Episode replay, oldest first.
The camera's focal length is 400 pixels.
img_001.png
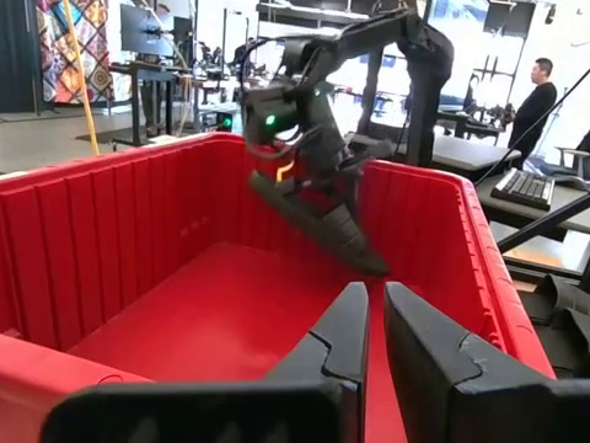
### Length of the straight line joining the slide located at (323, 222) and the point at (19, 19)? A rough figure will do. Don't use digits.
five hundred fifty-nine centimetres

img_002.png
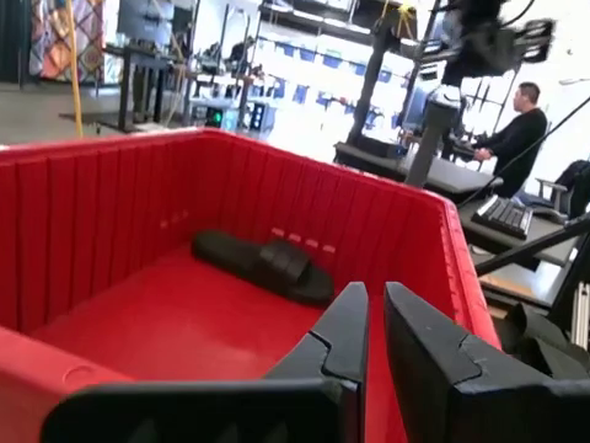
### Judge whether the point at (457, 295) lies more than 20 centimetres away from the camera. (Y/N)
Y

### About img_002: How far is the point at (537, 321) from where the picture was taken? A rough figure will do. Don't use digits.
sixty-one centimetres

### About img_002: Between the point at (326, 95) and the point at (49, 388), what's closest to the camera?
the point at (49, 388)

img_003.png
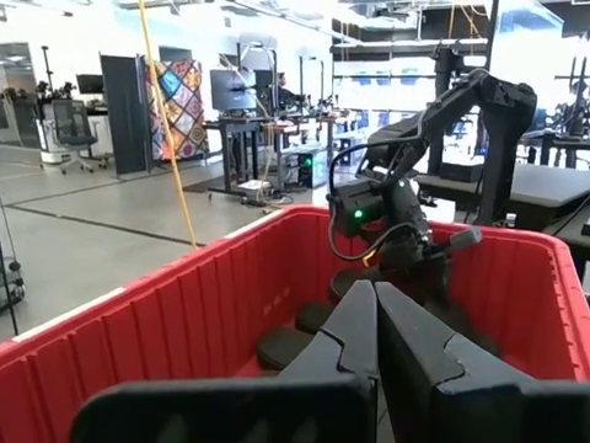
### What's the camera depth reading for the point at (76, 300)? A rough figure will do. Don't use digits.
two hundred fifty-eight centimetres

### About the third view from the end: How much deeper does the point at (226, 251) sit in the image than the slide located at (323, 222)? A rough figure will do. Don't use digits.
twelve centimetres

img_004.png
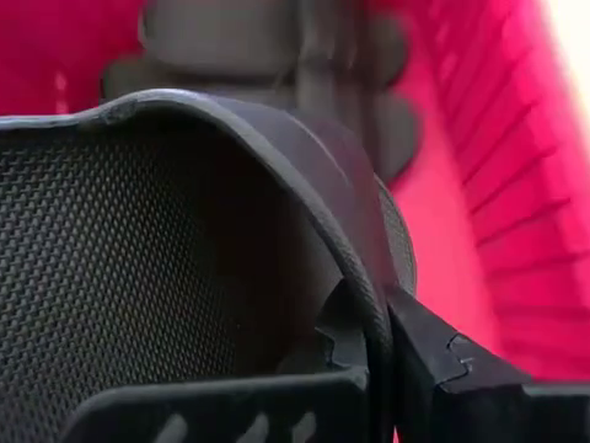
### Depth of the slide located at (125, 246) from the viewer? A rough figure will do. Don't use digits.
fourteen centimetres

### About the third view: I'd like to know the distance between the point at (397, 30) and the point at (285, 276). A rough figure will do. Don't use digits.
five hundred twenty-four centimetres

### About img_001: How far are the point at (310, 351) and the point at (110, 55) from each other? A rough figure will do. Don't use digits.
five hundred ninety centimetres

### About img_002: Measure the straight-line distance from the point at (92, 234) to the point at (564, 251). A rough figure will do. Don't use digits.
one hundred one centimetres

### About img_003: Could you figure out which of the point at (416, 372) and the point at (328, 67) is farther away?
the point at (328, 67)

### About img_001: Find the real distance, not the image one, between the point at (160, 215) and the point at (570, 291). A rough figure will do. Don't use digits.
sixty-three centimetres

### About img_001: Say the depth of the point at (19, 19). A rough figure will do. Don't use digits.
four hundred sixty-nine centimetres

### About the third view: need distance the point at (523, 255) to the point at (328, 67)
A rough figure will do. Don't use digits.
five hundred twenty-two centimetres

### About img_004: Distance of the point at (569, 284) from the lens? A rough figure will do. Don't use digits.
twenty-six centimetres

